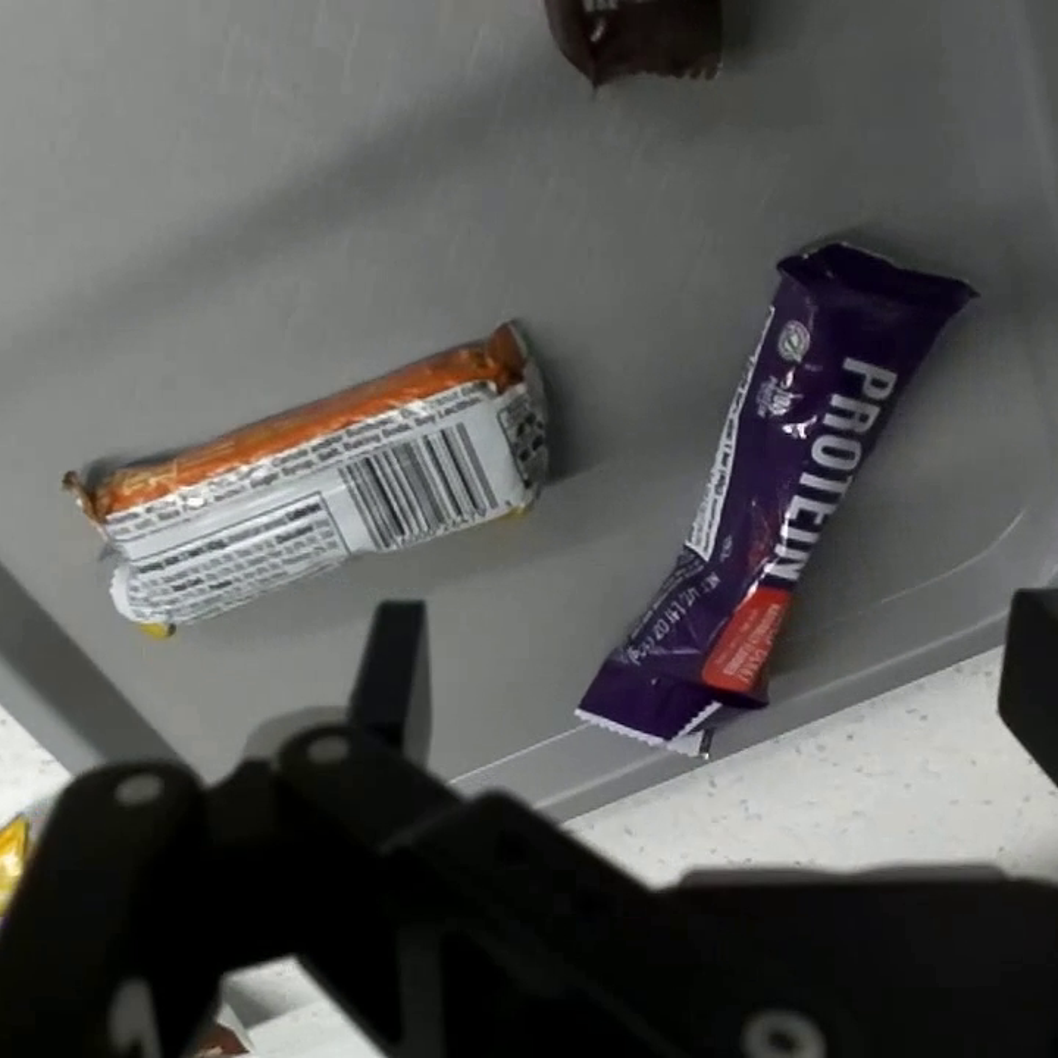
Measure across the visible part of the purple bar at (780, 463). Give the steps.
Real size ≈ 14.3 cm
Edge pixels: (638, 739), (887, 259)
Size in pixels = √((887 − 638)² + (739 − 259)²) = 541 px
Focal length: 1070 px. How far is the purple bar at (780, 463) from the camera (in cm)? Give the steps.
Distance from the camera = focal length × real size / size in pixels = 1070 × 14.3 / 541 = 28.3 cm
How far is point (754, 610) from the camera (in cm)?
27.2
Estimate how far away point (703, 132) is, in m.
0.243
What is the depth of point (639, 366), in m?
0.272
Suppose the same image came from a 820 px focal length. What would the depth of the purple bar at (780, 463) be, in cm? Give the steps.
Distance from the camera = focal length × real size / size in pixels = 820 × 14.3 / 541 = 21.7 cm
